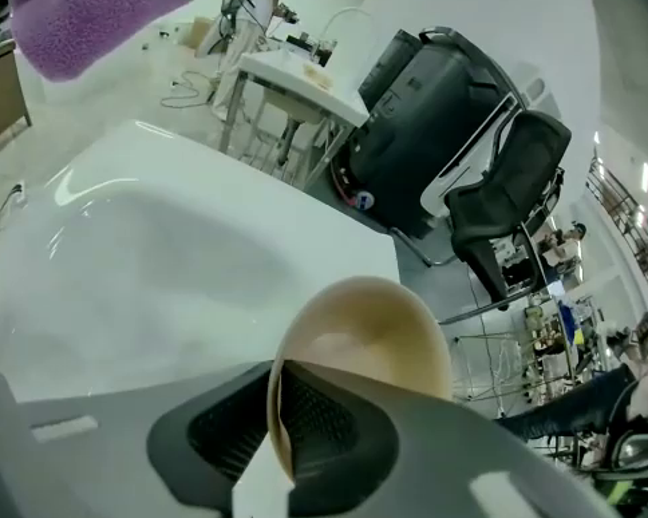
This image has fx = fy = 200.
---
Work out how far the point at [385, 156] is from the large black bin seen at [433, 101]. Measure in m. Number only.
0.35
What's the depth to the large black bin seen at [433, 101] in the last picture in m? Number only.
0.77
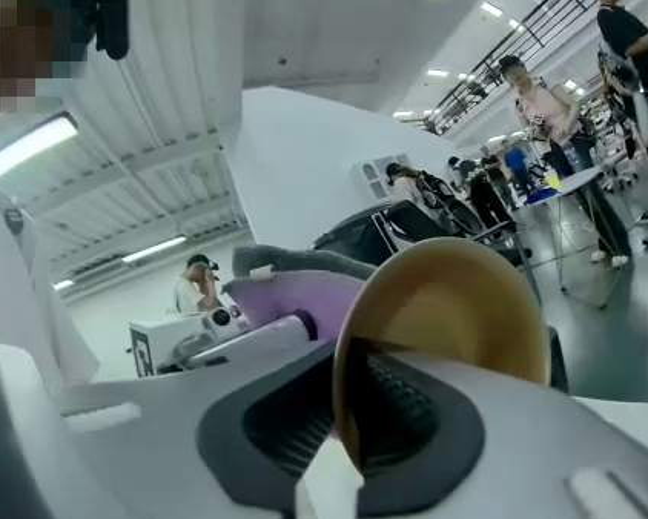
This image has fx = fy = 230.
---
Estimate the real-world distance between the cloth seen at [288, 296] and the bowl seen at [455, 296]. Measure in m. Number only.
0.11
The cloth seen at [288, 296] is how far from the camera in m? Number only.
0.16
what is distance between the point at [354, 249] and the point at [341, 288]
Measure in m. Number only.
1.33
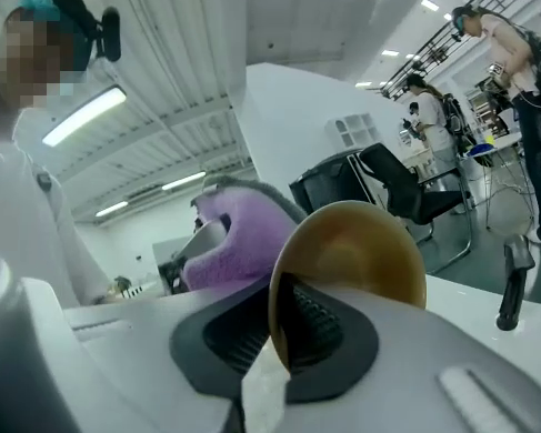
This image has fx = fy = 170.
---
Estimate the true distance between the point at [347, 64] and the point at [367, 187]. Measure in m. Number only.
7.31
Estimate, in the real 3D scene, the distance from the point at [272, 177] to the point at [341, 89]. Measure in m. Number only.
2.71
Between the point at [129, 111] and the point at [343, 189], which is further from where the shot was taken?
point at [129, 111]
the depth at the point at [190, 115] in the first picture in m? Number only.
1.36
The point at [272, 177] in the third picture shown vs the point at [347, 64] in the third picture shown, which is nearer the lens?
point at [272, 177] in the third picture shown
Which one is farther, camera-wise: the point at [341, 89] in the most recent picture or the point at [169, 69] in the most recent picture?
point at [341, 89] in the most recent picture
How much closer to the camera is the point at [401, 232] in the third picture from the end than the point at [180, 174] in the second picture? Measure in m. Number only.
1.27
